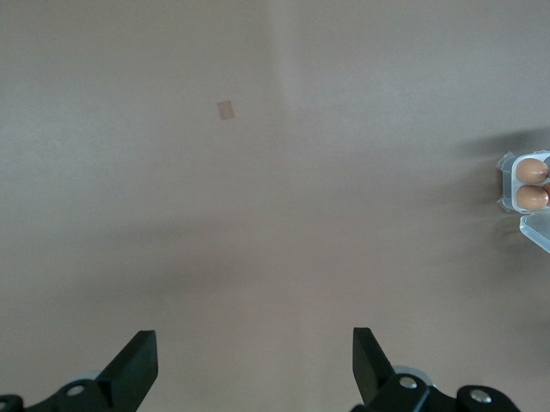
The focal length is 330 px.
**Compute the depth of pixel column 23, row 85 in camera coordinates.
A: 112.7 cm B: 26.1 cm C: 54.2 cm**
C

**What distance separates pixel column 39, row 156 from the camera?
A: 56.2 cm B: 80.7 cm C: 39.2 cm D: 27.3 cm**
A

**Measure the straight-line distance from pixel column 491, row 339 to pixel column 23, row 85.
A: 95.0 cm B: 182.4 cm C: 25.8 cm D: 49.5 cm**
A

